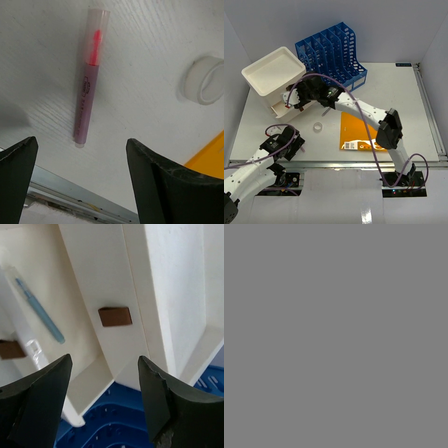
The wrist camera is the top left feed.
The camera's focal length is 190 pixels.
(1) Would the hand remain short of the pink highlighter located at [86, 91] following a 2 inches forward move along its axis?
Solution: Nope
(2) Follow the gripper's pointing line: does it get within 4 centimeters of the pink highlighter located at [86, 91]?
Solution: Yep
